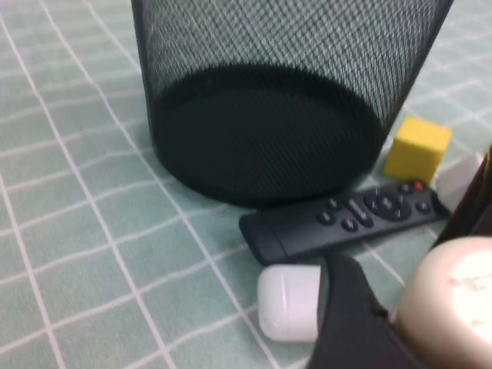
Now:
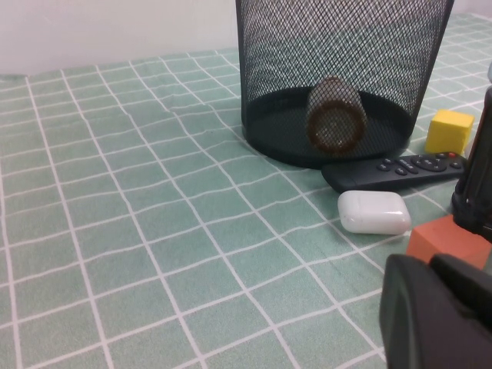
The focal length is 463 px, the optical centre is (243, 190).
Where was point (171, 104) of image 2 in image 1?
[44, 78]
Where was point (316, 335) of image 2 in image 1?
out of view
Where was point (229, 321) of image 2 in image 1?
out of view
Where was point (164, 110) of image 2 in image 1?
[31, 91]
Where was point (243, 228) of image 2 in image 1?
[112, 333]
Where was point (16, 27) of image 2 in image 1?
out of view
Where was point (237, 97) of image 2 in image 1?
[140, 70]
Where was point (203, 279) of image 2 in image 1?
out of view
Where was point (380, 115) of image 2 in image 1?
[324, 145]
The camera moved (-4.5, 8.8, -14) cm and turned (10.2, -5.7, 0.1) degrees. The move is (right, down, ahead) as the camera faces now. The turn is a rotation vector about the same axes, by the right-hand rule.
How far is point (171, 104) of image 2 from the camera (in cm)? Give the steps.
Match in image 1: (44, 78)
Lens distortion: small
Without the rotation = (44, 78) rotated by (-10.2, 5.7, -0.1) degrees = (101, 165)
Shift in x = 101 - 171 = -70 px
Pixels from centre = 101 - 243 = -142 px
Depth = (focal length * move right - pixels from centre * move ahead) / shift = (463 * (-4.5) - (-142) * (-14)) / (-70) = (-2083.5 - 1988) / (-70) = -4071.5 / (-70) = 58.2 cm
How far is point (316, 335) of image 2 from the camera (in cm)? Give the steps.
Match in image 1: out of view, so can't triangulate
Depth ≈ 28.7 cm
